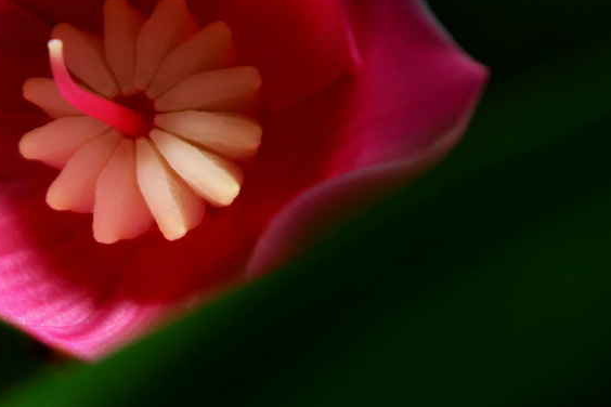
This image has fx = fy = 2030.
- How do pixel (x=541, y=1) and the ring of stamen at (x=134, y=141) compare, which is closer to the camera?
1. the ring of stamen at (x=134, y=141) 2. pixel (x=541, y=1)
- 1.
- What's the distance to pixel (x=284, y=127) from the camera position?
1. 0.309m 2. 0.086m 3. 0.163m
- 3.
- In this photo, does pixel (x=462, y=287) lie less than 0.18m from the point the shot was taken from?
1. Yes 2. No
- 1.
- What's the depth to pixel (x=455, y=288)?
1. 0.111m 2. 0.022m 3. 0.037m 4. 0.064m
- 1.
